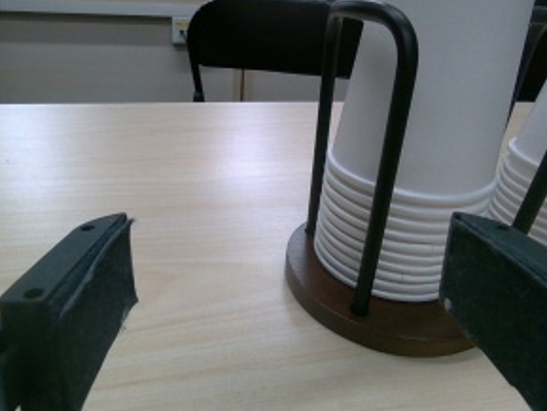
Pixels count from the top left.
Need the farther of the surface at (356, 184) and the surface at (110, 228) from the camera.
Depth comparison of the surface at (356, 184) and the surface at (110, 228): the farther is the surface at (356, 184).
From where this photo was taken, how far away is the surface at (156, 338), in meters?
The estimated depth of the surface at (156, 338) from the camera is 0.172 metres.
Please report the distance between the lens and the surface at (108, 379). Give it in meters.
From where the picture was taken, the surface at (108, 379) is about 0.152 metres away.
